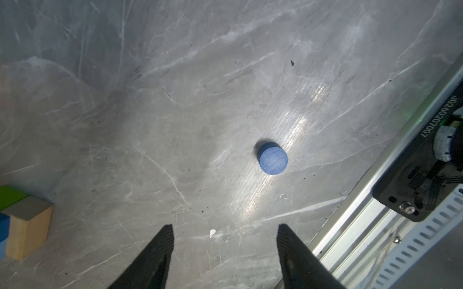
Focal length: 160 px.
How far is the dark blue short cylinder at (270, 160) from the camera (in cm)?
16.0
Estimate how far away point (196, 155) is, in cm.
18.8
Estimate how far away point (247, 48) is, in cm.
15.9
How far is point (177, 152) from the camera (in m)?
0.187
